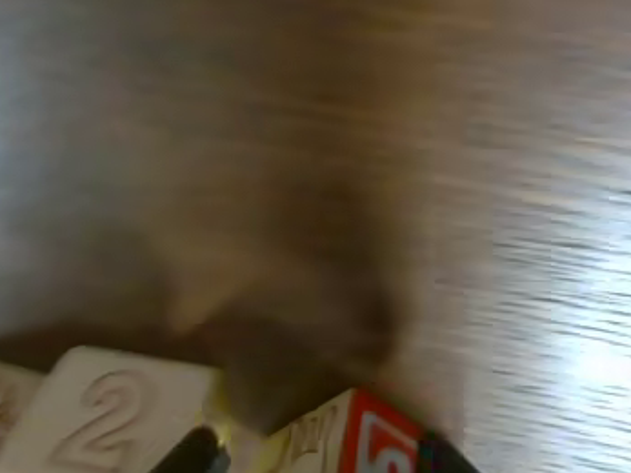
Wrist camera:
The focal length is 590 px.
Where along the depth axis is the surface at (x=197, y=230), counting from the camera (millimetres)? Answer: 93 millimetres.
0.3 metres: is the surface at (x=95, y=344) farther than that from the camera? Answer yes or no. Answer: No.
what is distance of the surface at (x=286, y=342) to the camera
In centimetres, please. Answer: 10.5 centimetres.
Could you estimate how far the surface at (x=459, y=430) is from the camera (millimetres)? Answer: 110 millimetres.
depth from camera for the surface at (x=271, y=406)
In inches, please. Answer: 4.6 inches.
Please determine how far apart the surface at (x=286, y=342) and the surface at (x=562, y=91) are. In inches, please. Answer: 2.4 inches.
